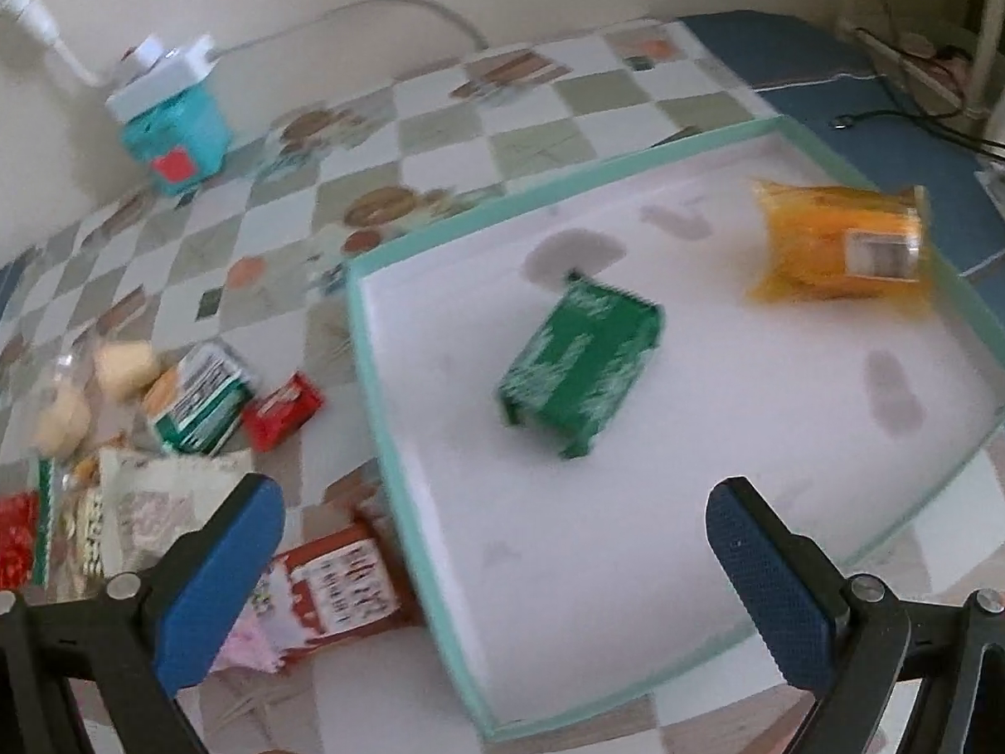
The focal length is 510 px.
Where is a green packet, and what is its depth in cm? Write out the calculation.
Position in the image: (575, 371)
Opposite edges: (535, 334), (627, 392)
Span in pixels = √((627 - 535)² + (392 - 334)²) = 109 px
Physical span ≈ 4.5 cm
Distance = focal length · physical span / span in pixels = 510 · 4.5 / 109 = 21.1 cm
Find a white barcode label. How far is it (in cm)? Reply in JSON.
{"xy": [871, 255], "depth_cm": 19.3}
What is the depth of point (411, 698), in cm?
16.2
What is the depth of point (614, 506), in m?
0.194
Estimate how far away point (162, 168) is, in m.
0.395
